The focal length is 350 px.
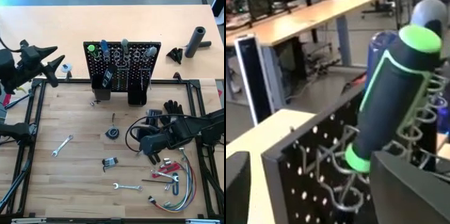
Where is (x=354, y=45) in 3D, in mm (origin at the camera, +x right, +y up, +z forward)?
(222, 976, 5141)

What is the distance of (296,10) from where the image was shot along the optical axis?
3.948 meters

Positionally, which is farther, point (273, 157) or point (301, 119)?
point (301, 119)

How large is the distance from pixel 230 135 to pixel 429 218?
3306 mm

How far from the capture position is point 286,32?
2.926 metres

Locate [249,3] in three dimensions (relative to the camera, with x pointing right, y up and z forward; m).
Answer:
(-0.935, 1.138, 3.513)

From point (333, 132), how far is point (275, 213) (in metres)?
0.081

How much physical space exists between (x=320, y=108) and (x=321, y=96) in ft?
0.916

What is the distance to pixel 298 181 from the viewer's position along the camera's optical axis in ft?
0.898

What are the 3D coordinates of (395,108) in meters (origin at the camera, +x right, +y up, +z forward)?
(0.034, 0.002, 0.224)

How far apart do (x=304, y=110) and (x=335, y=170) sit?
3.116 m

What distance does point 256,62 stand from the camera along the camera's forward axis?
8.553 feet

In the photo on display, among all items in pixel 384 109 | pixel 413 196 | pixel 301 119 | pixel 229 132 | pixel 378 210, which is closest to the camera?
pixel 413 196

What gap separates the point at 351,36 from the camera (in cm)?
549.1

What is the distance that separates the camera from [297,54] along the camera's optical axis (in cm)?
406.2

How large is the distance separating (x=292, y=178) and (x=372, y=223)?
12.4 cm

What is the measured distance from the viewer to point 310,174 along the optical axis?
11.17 inches

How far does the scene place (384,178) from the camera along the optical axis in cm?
9.7

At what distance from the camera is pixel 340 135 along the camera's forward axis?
302 millimetres

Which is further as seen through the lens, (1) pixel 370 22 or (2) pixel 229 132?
(1) pixel 370 22

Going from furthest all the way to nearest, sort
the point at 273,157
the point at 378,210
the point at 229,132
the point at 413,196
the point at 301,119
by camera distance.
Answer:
the point at 229,132
the point at 301,119
the point at 273,157
the point at 378,210
the point at 413,196

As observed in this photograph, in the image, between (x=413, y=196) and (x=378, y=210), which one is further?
(x=378, y=210)

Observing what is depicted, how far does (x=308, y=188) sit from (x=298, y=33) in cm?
275.7
